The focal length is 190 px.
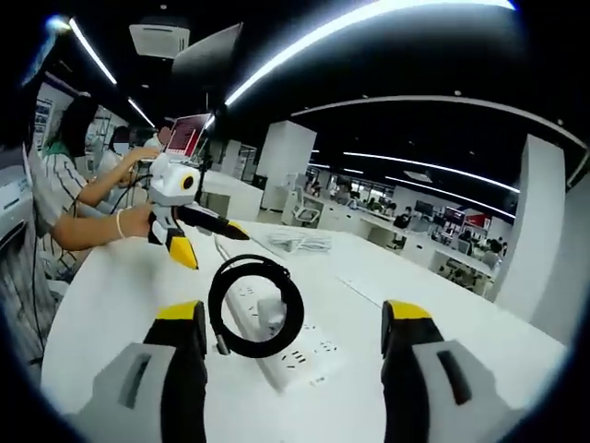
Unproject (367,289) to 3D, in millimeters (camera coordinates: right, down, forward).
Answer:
(187, 177, 449)

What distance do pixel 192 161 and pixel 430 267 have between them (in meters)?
2.472

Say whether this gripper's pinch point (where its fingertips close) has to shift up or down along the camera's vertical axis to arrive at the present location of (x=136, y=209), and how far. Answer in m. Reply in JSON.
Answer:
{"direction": "up", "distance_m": 0.074}

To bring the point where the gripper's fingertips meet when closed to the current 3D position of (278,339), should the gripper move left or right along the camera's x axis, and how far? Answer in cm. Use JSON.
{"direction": "left", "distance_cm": 2.6}

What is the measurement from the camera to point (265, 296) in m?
0.272

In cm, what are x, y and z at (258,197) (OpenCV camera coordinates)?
(-42.4, -26.5, 229.2)

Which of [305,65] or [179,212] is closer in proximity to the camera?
[179,212]

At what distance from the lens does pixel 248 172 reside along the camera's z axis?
206.53 inches

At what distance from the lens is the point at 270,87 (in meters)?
3.356

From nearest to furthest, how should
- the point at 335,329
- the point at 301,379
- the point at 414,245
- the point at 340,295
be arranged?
the point at 301,379 → the point at 335,329 → the point at 340,295 → the point at 414,245

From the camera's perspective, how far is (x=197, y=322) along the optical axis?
82 mm

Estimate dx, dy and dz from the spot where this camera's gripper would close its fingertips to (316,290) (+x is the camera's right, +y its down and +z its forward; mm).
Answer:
(37, 94, 267)

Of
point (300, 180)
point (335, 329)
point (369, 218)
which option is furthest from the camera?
point (300, 180)

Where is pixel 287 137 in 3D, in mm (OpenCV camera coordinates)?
(-168, -2019, 4429)

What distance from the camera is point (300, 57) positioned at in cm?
221.5

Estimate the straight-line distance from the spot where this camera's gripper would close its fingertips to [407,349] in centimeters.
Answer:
7.8

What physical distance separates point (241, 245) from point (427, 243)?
226.7 cm

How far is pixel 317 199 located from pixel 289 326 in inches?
132.03

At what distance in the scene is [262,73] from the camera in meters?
2.554

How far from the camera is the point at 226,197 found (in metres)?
2.168

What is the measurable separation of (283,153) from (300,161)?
474 millimetres

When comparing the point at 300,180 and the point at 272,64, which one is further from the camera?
the point at 300,180

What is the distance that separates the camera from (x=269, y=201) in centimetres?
452.6

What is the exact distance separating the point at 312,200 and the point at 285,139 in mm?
1895

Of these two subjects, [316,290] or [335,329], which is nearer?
[335,329]

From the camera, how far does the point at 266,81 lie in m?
3.167

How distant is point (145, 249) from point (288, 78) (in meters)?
3.732
